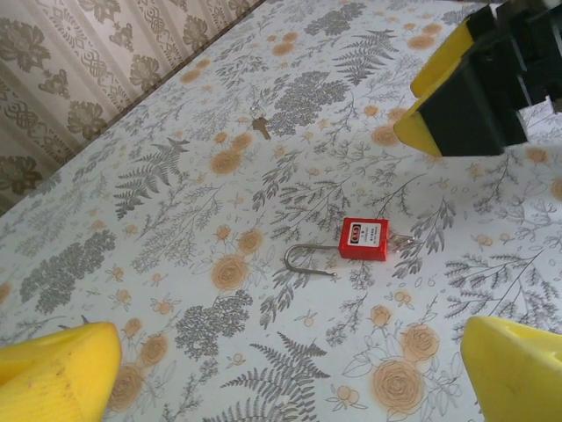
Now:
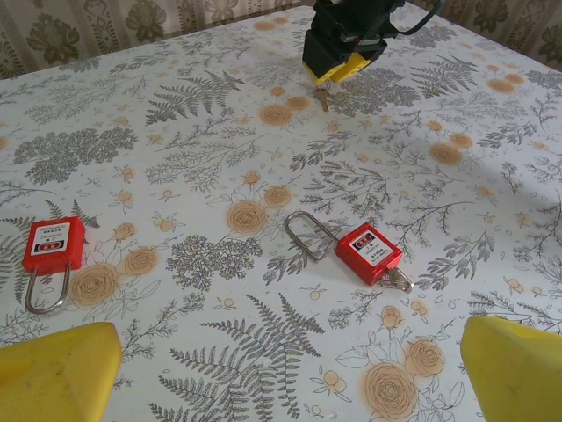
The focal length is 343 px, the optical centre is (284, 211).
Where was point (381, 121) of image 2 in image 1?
[321, 127]
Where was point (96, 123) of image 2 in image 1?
[76, 236]
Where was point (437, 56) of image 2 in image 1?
[354, 37]
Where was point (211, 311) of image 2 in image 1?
[225, 371]
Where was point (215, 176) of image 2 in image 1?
[191, 244]
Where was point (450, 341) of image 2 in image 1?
[439, 317]
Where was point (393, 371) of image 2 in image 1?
[396, 365]
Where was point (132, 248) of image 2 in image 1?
[143, 340]
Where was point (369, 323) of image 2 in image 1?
[362, 330]
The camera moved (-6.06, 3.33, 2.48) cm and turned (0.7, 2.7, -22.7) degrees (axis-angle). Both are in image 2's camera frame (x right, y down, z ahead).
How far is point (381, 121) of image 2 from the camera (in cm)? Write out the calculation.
Match in image 1: (321, 127)
Lens distortion: small
Without the rotation = (321, 127) rotated by (-0.7, -2.7, 22.7) degrees = (333, 149)
Disparity in x = 333 − 381 = -48 px
Pixels from centre = 333 − 284 = 49 px
Depth = (focal length × move right − pixels from centre × move ahead) ÷ disparity = (343 × (-6.06) − 49 × 2.48) ÷ (-48) = (-2078.58 − 121.52) ÷ (-48) = -2200.1 ÷ (-48) = 45.8 cm
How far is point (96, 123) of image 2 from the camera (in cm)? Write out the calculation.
Match in image 1: (76, 236)
Lens distortion: small
Without the rotation = (76, 236) rotated by (-0.7, -2.7, 22.7) degrees = (60, 153)
Disparity in x = 60 − 96 = -36 px
Pixels from centre = 60 − 284 = -224 px
Depth = (focal length × move right − pixels from centre × move ahead) ÷ disparity = (343 × (-6.06) − (-224) × 2.48) ÷ (-36) = (-2078.58 − (-555.52)) ÷ (-36) = -1523.06 ÷ (-36) = 42.3 cm
